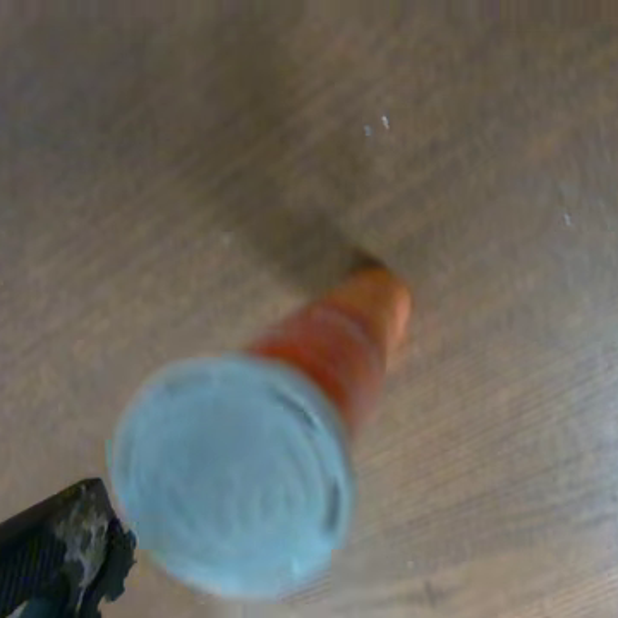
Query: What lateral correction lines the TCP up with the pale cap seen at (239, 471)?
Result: 1.9 centimetres left
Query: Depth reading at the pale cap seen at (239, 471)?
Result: 7.5 centimetres
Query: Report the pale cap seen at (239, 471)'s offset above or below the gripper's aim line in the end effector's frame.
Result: 2.0 centimetres up
